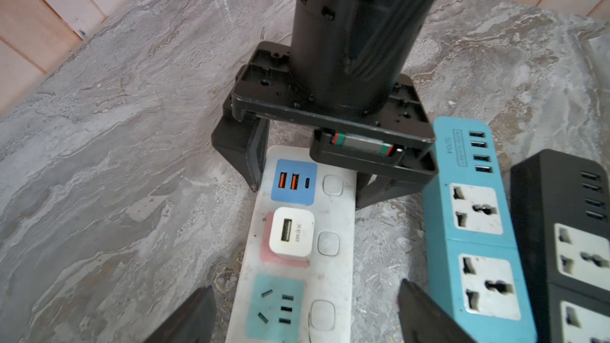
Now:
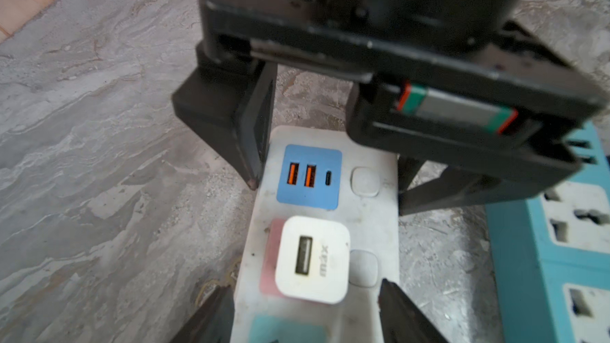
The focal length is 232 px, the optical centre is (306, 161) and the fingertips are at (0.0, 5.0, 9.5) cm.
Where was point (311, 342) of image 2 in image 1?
[293, 290]
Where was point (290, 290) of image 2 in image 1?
[277, 250]
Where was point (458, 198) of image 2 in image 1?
[382, 193]
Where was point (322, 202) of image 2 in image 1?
[302, 200]
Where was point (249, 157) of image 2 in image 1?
[253, 169]
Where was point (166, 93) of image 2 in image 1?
[181, 122]
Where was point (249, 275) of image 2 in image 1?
[252, 249]
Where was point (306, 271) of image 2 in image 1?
[287, 239]
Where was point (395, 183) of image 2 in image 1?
[354, 186]
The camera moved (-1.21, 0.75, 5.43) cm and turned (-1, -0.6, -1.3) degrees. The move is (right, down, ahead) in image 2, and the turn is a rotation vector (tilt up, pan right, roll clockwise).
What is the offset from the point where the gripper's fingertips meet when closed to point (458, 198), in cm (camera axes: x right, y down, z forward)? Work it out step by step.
Same point in image 1: (382, 193)
Lens distortion: small
Without the rotation = (382, 193) rotated by (1, 0.6, 1.3) degrees = (384, 191)
Disparity in x = 384 − 458 = -74 px
Pixels from centre = 384 − 306 = 78 px
Depth = (focal length × move right − pixels from centre × move ahead) ÷ disparity = (232 × (-1.21) − 78 × 5.43) ÷ (-74) = (-280.72 − 423.54) ÷ (-74) = -704.26 ÷ (-74) = 9.5 cm
Right of the camera = (x − centre x) × depth ÷ focal length = (458 − 306) × 9.5 ÷ 232 = 6.2 cm
Down from the camera = (y − centre y) × depth ÷ focal length = (198 − 161) × 9.5 ÷ 232 = 1.5 cm
Offset = (right, down, depth) − fingertips = (6.2, 1.5, 9.5) − (0.0, 5.0, 9.5) = (6.2, -3.5, 0.0) cm
Between the fingers? no
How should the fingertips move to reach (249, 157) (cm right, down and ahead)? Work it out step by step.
Same point in image 1: (253, 169)
Lens distortion: small, but non-square pixels can throw off triangulation
Depth ≈ 9.5 cm
Right of the camera = (x − centre x) × depth ÷ focal length = (249 − 306) × 9.5 ÷ 232 = -2.3 cm
Down from the camera = (y − centre y) × depth ÷ focal length = (157 − 161) × 9.5 ÷ 232 = -0.2 cm
Offset = (right, down, depth) − fingertips = (-2.3, -0.2, 9.5) − (0.0, 5.0, 9.5) = (-2.3, -5.2, 0.0) cm
Between the fingers? no
